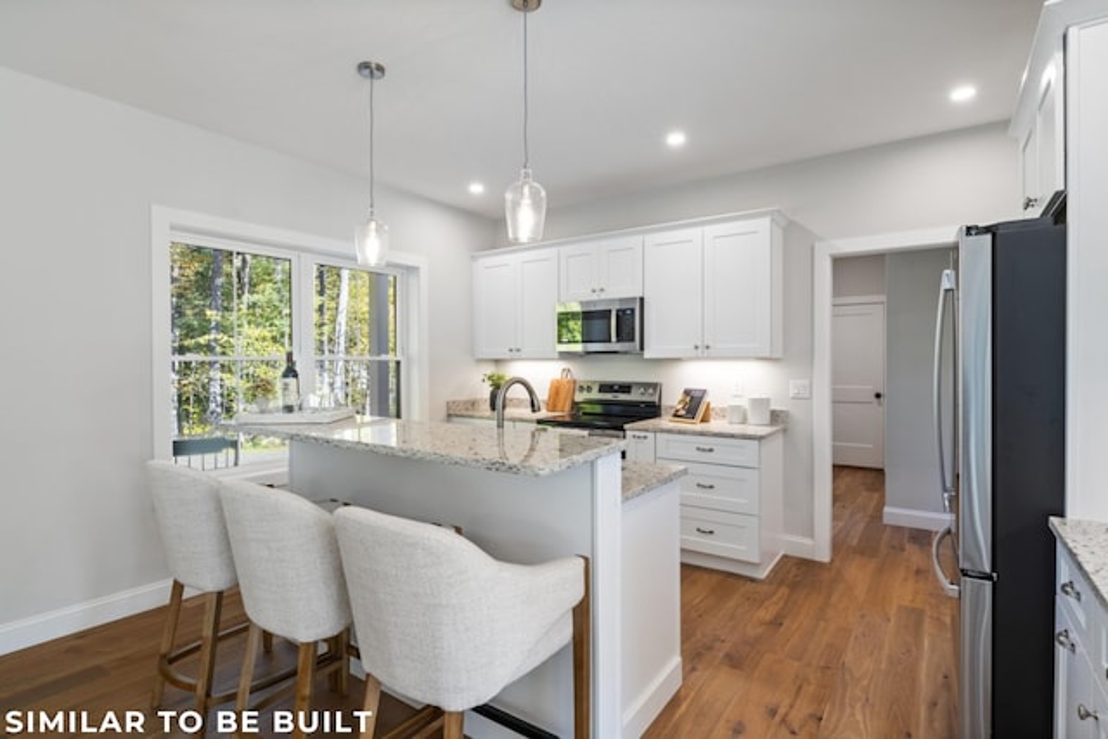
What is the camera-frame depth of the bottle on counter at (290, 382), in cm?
251.8
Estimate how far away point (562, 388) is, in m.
4.789
